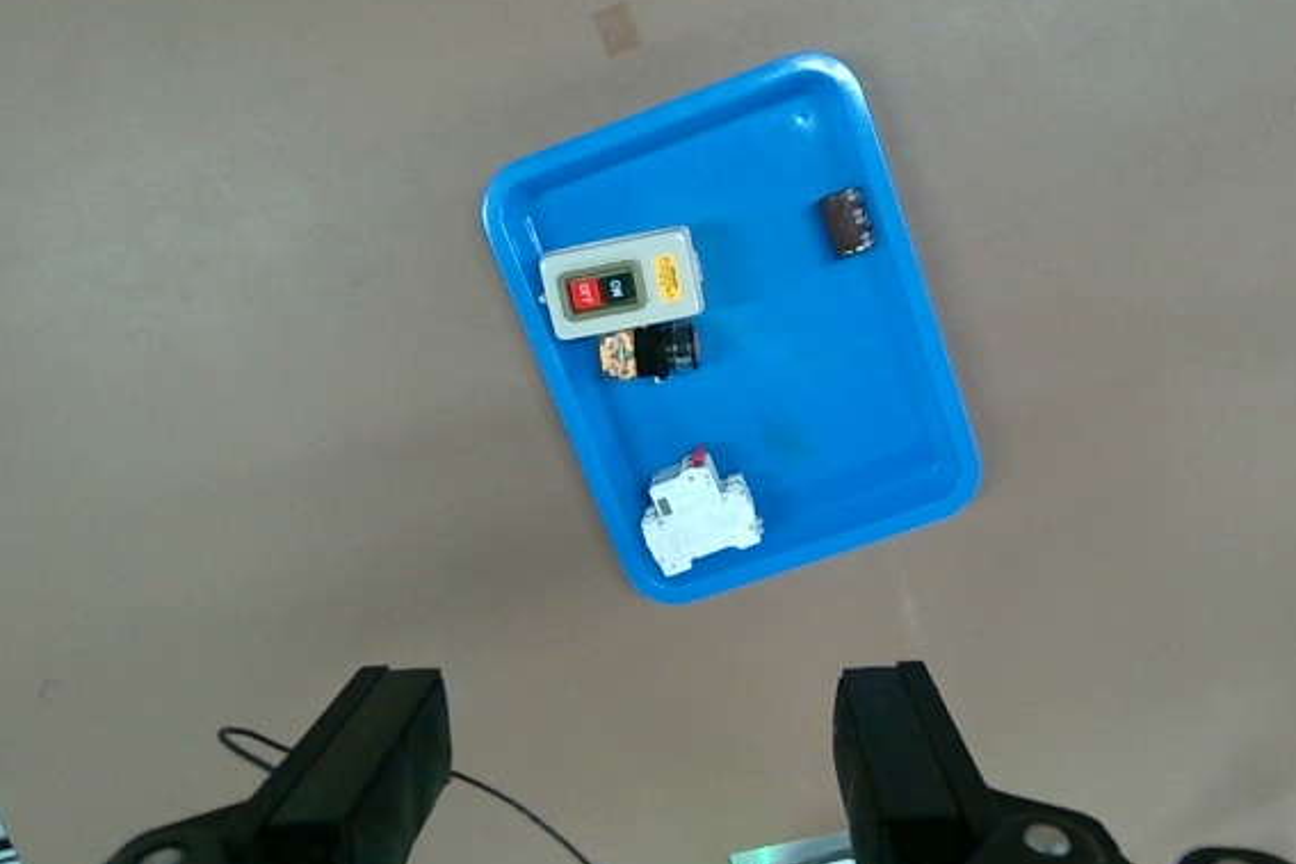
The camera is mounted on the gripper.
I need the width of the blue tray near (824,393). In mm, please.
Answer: Approximately 262 millimeters
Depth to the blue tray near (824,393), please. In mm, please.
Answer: Approximately 638 millimeters
